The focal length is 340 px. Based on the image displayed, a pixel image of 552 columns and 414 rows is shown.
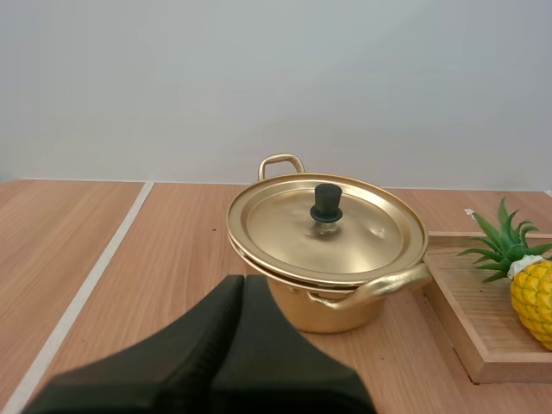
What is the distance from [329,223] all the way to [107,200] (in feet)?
1.022

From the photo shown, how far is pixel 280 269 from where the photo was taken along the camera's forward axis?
0.232m

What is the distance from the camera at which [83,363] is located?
24.3 centimetres

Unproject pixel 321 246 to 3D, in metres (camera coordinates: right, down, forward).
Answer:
(0.031, 0.034, 0.258)

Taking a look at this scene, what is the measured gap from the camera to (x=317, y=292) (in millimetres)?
225

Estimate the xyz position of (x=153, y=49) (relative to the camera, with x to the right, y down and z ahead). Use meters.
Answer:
(-0.150, -0.182, 0.398)

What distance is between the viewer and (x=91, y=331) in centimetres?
26.6

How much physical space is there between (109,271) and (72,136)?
0.228 m

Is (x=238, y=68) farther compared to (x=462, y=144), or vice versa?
(x=462, y=144)

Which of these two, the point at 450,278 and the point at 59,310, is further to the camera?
the point at 450,278

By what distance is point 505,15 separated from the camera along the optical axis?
15.44 inches

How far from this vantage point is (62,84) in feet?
1.357

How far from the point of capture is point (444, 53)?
41.3 cm

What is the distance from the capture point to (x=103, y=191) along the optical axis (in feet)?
1.512

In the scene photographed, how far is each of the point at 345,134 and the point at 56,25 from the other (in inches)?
14.62

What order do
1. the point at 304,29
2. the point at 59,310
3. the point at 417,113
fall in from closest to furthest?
the point at 59,310
the point at 304,29
the point at 417,113

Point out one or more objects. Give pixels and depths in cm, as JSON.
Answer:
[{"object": "gold pot", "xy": [332, 285], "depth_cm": 22.1}, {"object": "black knob", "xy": [327, 203], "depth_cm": 27.6}]

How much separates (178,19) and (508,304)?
45.0 cm
